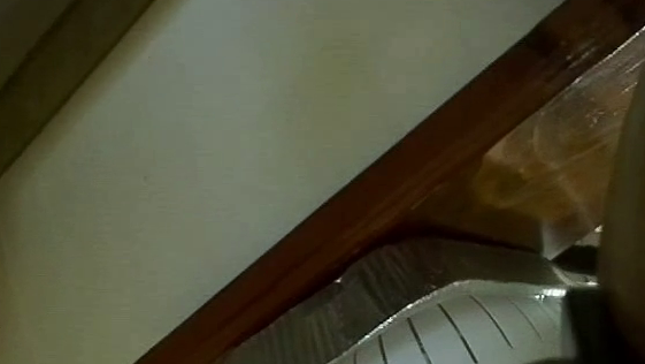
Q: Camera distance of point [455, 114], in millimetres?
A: 515 millimetres
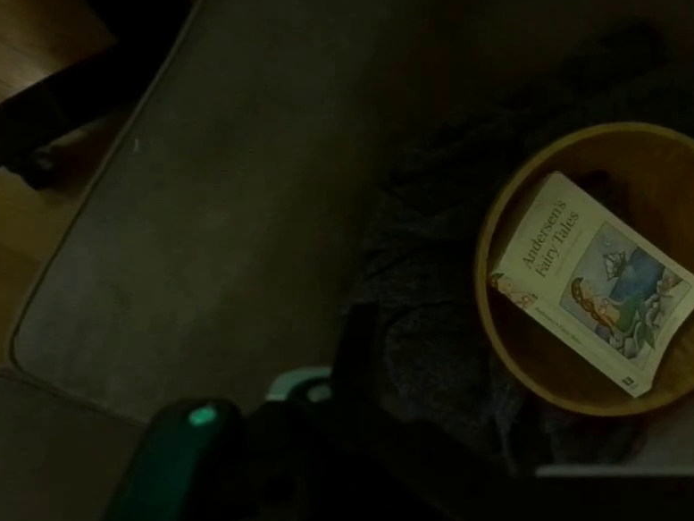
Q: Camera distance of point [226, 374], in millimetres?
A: 733 millimetres
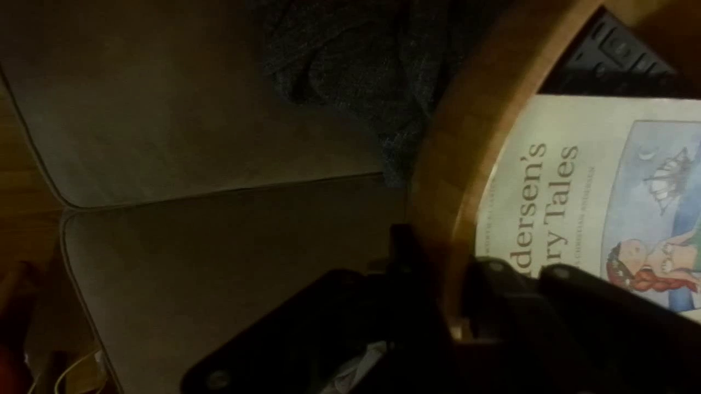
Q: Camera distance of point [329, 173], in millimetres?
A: 653 millimetres
